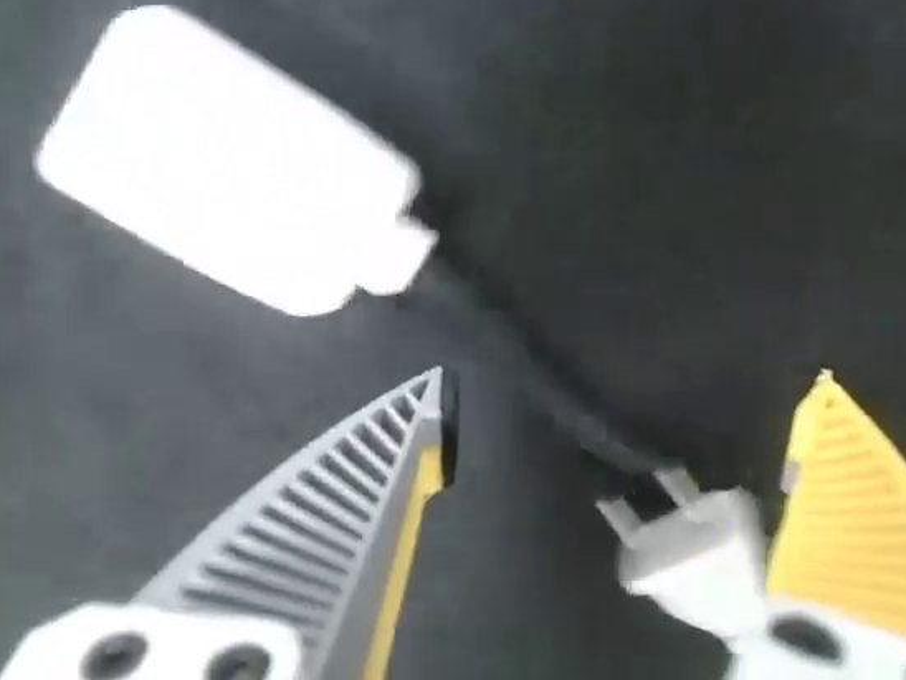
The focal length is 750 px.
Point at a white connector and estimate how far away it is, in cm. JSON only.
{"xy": [693, 560], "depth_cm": 12.6}
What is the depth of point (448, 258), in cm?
14.0
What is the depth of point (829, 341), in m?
0.145
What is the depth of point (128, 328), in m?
0.141
